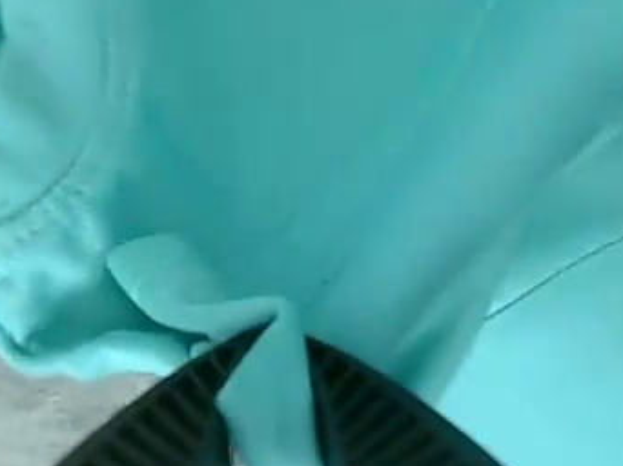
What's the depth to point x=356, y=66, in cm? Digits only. 16.5
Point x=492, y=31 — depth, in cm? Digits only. 16.1
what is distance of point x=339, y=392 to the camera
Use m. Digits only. 0.118
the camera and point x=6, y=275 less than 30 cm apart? yes
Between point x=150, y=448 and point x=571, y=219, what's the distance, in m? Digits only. 0.105
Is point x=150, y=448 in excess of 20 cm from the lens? no
